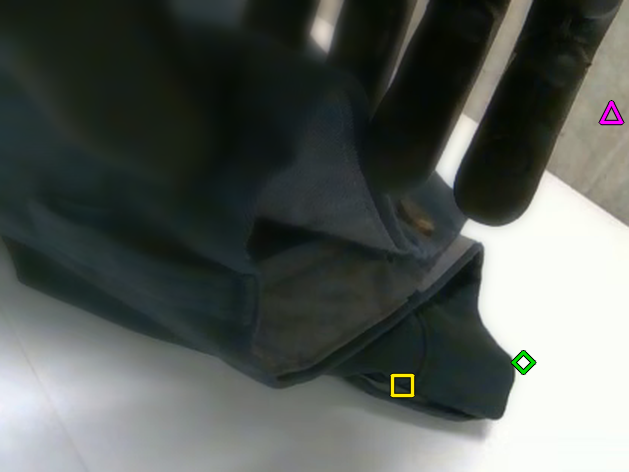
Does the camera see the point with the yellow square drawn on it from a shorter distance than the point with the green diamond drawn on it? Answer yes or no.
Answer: yes
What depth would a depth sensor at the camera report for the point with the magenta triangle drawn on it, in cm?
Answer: 56.3
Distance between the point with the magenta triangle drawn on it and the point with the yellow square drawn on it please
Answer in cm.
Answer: 45.7
